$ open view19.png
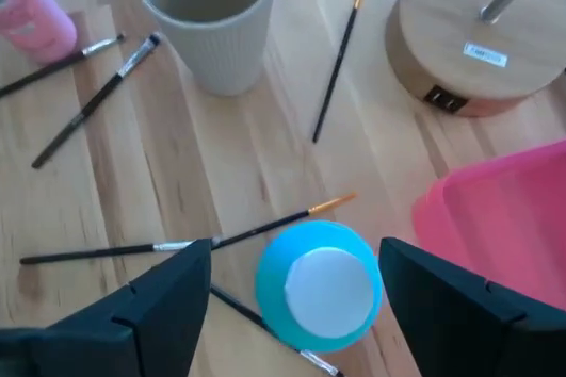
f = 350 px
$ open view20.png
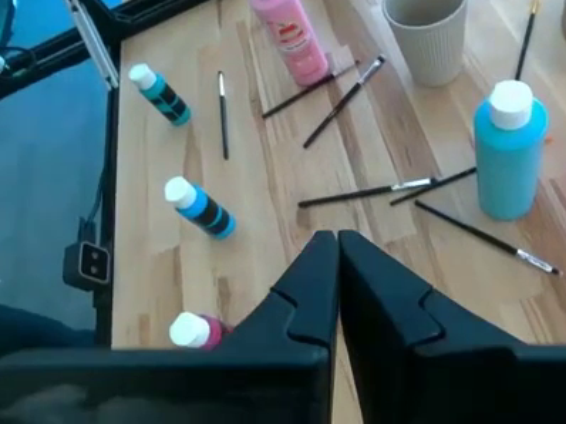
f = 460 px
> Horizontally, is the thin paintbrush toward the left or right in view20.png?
right
